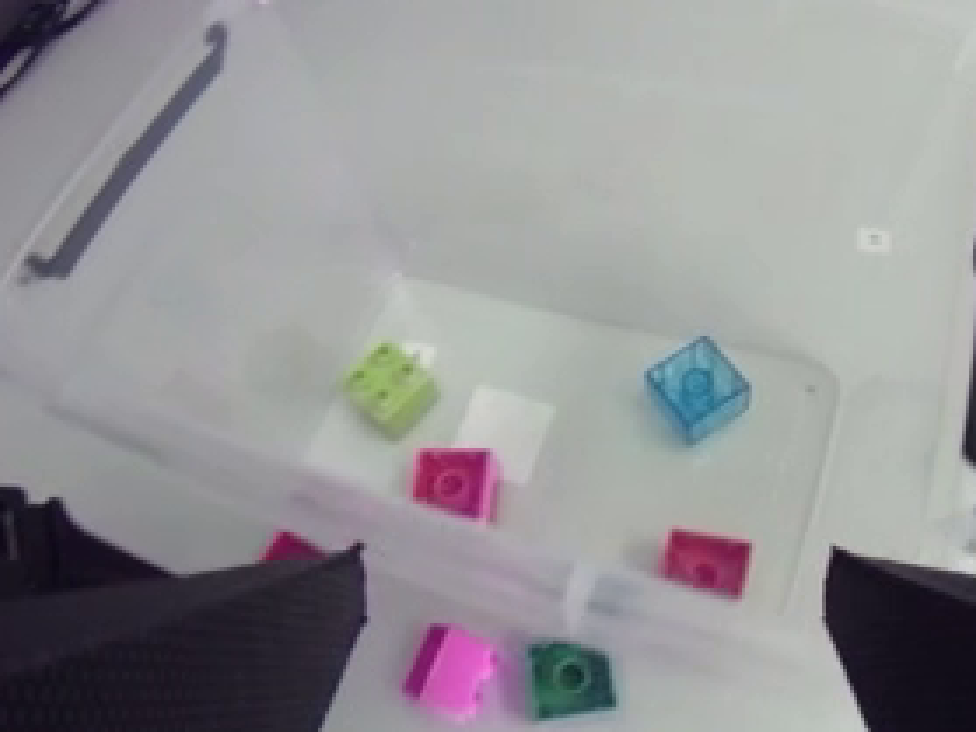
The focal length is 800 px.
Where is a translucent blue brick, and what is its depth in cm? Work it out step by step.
Position in the image: (701, 390)
Opposite edges: (677, 354), (723, 424)
Apparent span = sqrt((723 - 677)^2 + (424 - 354)^2) = 84 px
Physical span ≈ 3.5 cm
Depth = focal length * physical span / apparent span = 800 * 3.5 / 84 = 33.3 cm
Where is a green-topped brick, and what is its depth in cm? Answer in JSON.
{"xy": [393, 390], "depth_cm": 34.5}
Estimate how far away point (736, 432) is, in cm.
33.8
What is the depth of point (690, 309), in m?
0.352
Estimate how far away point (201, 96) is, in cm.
26.0
